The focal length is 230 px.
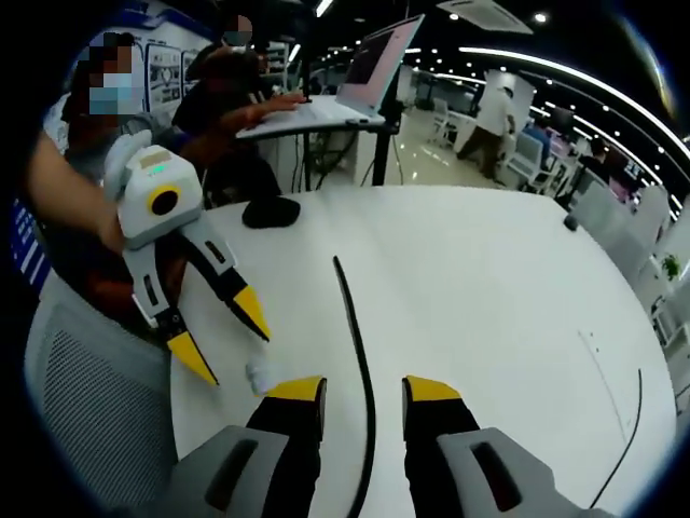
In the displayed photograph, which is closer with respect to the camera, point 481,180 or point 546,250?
point 546,250

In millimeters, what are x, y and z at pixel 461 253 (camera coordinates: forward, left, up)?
(345, -176, 24)

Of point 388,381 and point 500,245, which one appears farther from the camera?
point 500,245

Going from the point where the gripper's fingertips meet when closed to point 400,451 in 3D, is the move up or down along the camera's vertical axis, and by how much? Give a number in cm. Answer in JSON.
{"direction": "down", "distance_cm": 10.1}

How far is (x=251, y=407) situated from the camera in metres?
0.167

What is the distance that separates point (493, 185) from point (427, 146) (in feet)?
4.789

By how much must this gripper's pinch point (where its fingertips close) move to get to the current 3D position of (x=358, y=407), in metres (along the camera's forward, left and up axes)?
(0.055, 0.001, -0.066)

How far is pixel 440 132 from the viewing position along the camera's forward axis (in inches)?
132.49

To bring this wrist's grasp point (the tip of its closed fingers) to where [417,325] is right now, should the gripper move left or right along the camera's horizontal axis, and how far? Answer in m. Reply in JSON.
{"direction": "right", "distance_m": 0.068}

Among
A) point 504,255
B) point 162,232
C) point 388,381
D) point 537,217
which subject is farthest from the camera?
point 537,217

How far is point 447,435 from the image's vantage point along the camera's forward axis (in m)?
0.051

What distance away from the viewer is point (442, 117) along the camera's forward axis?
315.7 centimetres

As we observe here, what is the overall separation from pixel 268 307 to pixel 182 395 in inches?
5.82

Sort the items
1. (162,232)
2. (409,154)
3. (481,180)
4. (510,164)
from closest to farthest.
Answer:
(162,232)
(510,164)
(481,180)
(409,154)

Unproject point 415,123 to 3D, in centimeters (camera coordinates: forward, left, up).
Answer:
(418.5, -134.3, 317.3)

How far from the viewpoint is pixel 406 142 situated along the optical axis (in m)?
3.436

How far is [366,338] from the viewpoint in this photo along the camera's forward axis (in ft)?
0.762

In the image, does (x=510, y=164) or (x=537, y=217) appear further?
(x=510, y=164)

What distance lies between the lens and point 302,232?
1.128ft

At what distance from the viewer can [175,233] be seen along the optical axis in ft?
0.487

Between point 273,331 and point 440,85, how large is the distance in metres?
6.117

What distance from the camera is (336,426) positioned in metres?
0.166

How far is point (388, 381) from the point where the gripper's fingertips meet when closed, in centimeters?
9.4

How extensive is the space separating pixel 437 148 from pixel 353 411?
165.88 inches

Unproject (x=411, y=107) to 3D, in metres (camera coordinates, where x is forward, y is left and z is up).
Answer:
(4.425, -1.374, 3.885)

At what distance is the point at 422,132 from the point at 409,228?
4549mm

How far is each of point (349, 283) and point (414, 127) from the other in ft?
16.284
